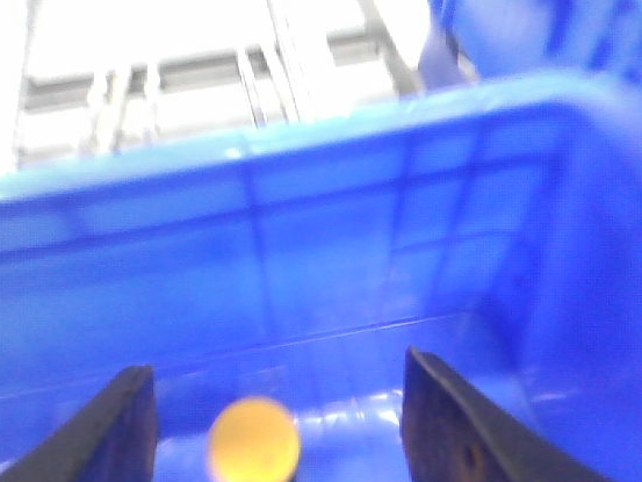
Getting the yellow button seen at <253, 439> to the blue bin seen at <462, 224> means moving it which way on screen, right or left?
right
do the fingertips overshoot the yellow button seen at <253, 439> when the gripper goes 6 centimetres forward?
no
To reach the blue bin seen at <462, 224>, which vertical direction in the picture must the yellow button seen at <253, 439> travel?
up
